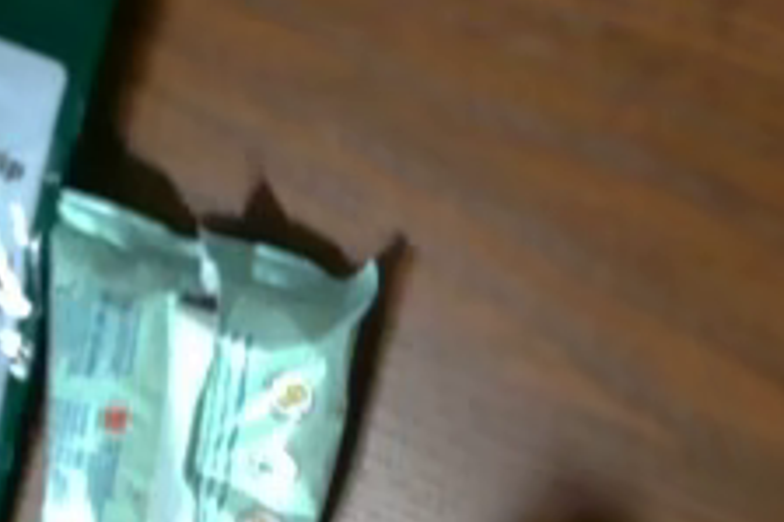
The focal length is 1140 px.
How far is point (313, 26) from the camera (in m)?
0.26
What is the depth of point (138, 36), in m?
0.28
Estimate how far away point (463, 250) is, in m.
0.26
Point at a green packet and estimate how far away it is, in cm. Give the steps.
Position in the image: (201, 324)
Edge pixels: (48, 438), (326, 493)
Size in the image = sqrt((326 - 48)^2 + (493 - 438)^2) = 283 px
Real size ≈ 6.9 cm
Depth = focal length * real size / size in the image = 1140 * 6.9 / 283 = 27.8 cm
